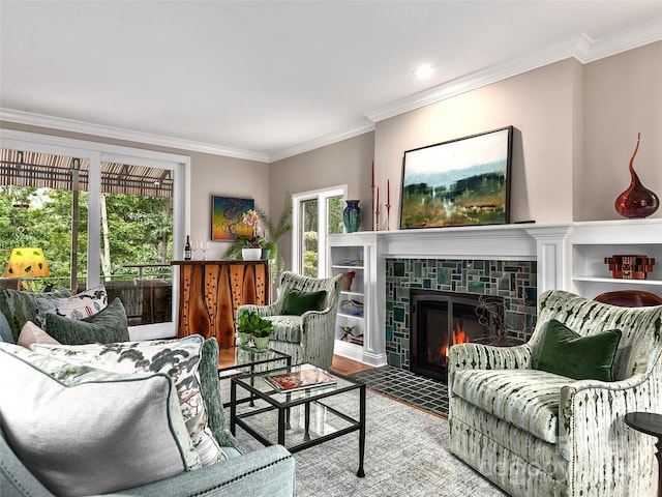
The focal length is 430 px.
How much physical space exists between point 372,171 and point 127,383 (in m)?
3.89

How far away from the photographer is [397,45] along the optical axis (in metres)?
2.96

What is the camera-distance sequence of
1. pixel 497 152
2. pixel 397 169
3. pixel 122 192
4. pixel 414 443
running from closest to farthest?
pixel 414 443, pixel 497 152, pixel 397 169, pixel 122 192

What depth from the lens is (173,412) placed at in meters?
0.91

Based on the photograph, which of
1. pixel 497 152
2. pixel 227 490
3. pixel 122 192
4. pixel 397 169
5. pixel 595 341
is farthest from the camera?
pixel 122 192

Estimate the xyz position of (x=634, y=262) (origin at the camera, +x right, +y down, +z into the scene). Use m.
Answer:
(1.88, 0.09, 2.67)

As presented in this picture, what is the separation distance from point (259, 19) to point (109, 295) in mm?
3717

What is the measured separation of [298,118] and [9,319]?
131 inches

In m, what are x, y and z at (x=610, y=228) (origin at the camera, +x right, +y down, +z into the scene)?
(1.75, -0.13, 2.69)

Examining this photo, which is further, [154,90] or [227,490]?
[154,90]

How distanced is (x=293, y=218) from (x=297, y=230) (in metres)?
0.17

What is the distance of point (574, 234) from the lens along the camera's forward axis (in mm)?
2855

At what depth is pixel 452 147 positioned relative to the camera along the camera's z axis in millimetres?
3607

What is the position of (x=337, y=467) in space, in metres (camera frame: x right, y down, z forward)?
(0.04, 1.14, 2.25)

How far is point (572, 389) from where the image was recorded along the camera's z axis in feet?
5.59

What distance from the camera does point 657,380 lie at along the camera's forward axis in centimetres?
193

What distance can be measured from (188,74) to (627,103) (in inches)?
125

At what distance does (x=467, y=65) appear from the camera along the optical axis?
3.28m

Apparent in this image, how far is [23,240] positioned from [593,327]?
5.09 metres

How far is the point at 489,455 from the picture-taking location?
6.82 feet

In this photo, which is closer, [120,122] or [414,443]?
[414,443]

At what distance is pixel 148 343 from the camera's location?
1244 mm

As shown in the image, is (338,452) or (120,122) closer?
(338,452)
